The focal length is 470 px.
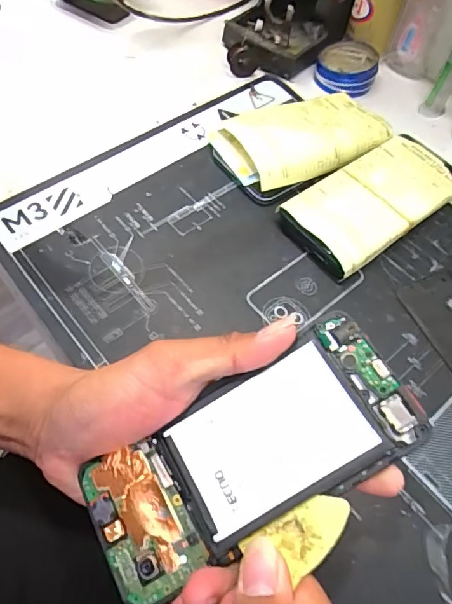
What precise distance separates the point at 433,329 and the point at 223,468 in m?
0.208

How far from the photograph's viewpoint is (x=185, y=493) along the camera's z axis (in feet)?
0.731

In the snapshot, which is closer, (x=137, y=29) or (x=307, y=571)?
(x=307, y=571)

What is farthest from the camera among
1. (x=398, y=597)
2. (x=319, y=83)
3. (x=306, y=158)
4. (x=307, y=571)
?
(x=319, y=83)

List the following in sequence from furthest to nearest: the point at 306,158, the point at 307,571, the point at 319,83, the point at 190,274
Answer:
the point at 319,83, the point at 306,158, the point at 190,274, the point at 307,571

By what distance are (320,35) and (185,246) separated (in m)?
0.306

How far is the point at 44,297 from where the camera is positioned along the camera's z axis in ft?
1.084

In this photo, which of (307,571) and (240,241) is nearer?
(307,571)

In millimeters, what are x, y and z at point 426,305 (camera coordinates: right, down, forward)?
(151, 2, 361)

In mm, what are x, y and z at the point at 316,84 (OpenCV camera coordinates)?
(96, -231, 493)

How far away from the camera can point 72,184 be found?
0.383m

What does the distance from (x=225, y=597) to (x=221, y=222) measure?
0.263 metres

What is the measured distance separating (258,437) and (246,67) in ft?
1.316

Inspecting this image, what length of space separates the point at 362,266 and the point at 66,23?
1.434ft

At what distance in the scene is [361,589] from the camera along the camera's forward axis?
10.24 inches

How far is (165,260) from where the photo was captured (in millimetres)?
359

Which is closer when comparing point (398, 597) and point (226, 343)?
point (226, 343)

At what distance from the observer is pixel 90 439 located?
22.0cm

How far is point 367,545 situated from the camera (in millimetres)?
271

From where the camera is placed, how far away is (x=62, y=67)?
0.540m

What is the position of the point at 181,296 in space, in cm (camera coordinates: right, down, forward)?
(-3.4, -0.4, 34.7)

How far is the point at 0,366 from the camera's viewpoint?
249mm
